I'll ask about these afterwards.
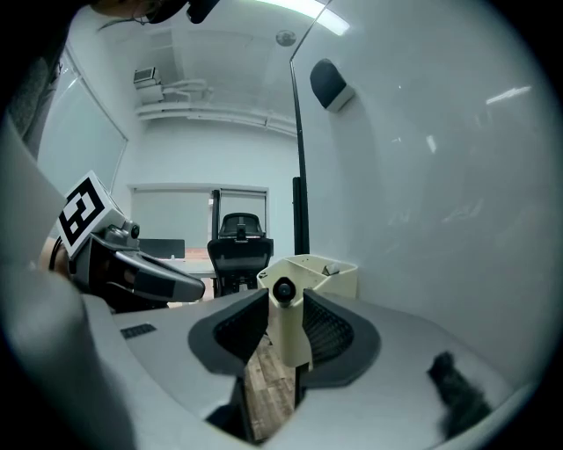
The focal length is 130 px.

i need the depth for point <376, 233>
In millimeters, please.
127 millimetres.

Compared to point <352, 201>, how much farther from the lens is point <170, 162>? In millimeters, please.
1314 millimetres.

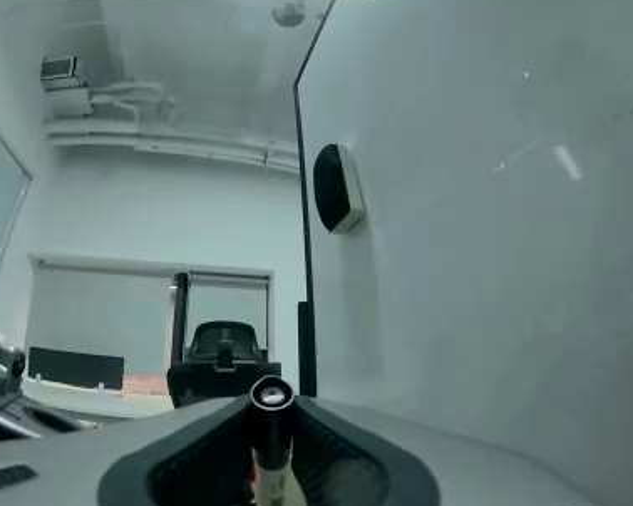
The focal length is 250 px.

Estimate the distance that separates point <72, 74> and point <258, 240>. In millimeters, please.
2207 millimetres.

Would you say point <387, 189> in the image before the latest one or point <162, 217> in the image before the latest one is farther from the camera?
Point <162, 217> in the image before the latest one.

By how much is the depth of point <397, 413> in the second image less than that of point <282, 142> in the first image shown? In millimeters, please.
1957 millimetres.

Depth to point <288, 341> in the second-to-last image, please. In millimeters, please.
105 millimetres.

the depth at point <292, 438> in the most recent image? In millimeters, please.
91 millimetres.

